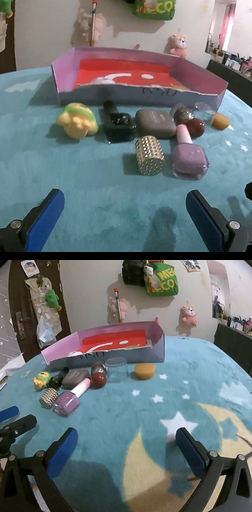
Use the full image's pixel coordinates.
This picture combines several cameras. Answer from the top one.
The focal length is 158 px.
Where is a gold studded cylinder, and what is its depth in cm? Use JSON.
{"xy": [149, 155], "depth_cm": 13.6}
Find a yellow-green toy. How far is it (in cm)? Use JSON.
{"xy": [77, 120], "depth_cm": 15.2}
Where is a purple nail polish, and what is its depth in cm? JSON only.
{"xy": [189, 156], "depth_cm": 14.5}
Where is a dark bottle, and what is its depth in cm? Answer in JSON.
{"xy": [118, 124], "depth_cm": 17.1}
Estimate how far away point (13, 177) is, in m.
0.123
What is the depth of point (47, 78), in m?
0.326
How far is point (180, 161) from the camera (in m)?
0.143
